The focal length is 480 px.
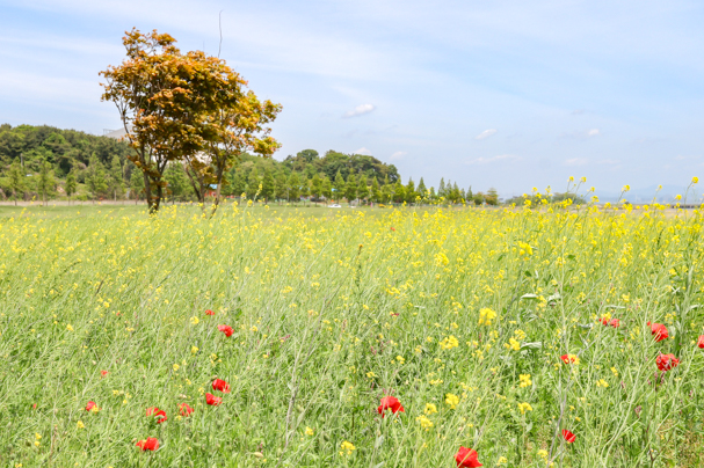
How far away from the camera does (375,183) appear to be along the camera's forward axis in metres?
78.6

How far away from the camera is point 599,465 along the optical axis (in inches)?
64.8

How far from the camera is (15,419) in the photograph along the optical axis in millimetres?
2361

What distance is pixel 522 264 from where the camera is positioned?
14.4 ft

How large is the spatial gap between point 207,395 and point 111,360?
984 mm

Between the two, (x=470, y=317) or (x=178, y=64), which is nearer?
(x=470, y=317)

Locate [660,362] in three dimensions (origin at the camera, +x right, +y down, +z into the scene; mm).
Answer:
(1293, 539, 1909)

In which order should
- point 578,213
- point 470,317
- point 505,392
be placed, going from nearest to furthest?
point 505,392 → point 470,317 → point 578,213

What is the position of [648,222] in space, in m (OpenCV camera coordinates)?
(3.31, -0.11, 5.25)

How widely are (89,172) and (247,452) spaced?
8884 centimetres

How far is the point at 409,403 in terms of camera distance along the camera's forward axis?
2.37 metres

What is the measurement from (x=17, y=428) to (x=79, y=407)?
510 millimetres

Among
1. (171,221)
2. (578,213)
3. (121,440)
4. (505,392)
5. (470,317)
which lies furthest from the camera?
(171,221)

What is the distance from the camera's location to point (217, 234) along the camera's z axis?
7038 millimetres

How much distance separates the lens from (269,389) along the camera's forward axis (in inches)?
99.0

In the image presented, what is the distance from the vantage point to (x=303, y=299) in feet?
11.4

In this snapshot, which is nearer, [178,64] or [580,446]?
[580,446]

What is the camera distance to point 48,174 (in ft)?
184

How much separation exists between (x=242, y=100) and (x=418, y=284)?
1442 cm

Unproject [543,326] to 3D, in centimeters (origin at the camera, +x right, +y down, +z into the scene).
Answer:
(135, 65, 327)

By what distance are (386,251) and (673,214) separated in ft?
10.4

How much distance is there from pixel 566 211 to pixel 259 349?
13.3 feet

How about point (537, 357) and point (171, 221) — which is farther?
point (171, 221)
